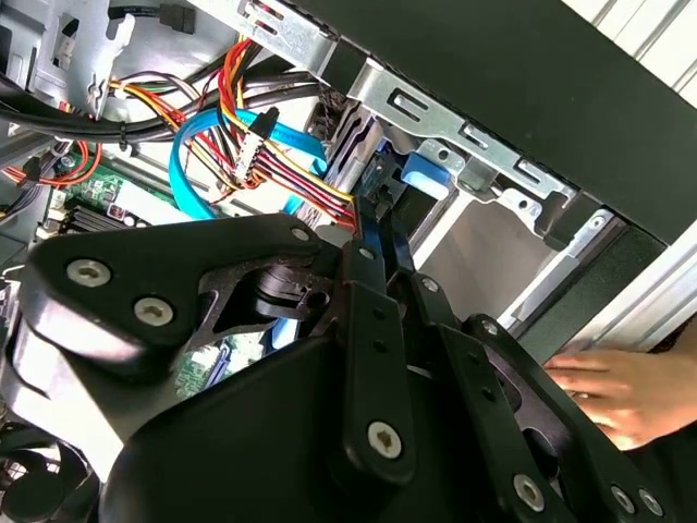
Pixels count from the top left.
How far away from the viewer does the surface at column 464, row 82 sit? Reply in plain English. The camera sees the surface at column 464, row 82 at a depth of 12.0 centimetres.
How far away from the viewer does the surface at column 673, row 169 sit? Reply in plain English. The camera sees the surface at column 673, row 169 at a depth of 13.4 centimetres.
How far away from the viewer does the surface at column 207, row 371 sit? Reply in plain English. The camera sees the surface at column 207, row 371 at a depth of 38.2 centimetres.
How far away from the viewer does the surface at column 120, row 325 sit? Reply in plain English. The camera sees the surface at column 120, row 325 at a depth of 6.5 centimetres.
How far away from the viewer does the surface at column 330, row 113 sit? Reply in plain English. The camera sees the surface at column 330, row 113 at a depth of 25.8 centimetres.
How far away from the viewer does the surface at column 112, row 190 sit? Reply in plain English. The camera sees the surface at column 112, row 190 at a depth of 29.5 centimetres.
